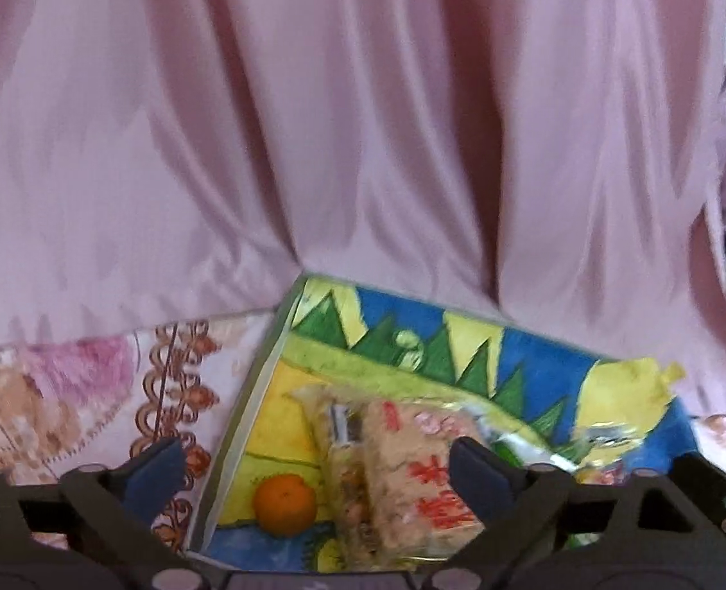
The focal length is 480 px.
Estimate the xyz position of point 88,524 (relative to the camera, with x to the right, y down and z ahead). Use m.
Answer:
(-0.047, 0.040, 0.066)

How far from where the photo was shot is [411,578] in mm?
60

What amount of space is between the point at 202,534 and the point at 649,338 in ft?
1.673

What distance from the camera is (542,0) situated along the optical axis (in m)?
0.337

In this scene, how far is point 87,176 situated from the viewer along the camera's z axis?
1.184 feet

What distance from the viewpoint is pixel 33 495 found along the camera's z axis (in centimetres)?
7.2

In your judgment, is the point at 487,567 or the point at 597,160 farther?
the point at 597,160

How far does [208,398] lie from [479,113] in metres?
0.352

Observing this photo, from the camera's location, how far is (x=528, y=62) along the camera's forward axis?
1.206 feet

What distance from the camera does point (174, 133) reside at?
1.326 feet

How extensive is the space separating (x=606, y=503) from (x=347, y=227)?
0.403 metres

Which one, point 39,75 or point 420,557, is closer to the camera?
point 420,557

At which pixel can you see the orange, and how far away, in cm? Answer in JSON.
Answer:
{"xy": [284, 505], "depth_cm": 21.9}

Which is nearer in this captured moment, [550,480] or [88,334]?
[550,480]

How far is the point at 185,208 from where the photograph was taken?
0.414 metres

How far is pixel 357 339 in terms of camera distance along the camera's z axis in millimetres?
372

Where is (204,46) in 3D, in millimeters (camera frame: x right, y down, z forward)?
(-125, -208, 340)

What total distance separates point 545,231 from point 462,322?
0.512ft

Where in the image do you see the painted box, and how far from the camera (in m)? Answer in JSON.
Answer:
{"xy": [244, 428], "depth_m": 0.266}
